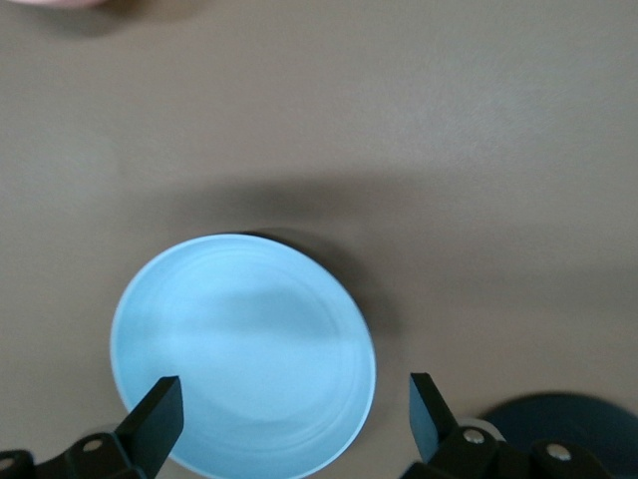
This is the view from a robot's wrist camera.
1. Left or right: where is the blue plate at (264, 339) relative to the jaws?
left
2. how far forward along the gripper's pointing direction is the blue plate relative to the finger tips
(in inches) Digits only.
5.2
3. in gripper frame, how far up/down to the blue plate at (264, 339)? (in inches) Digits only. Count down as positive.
1.3
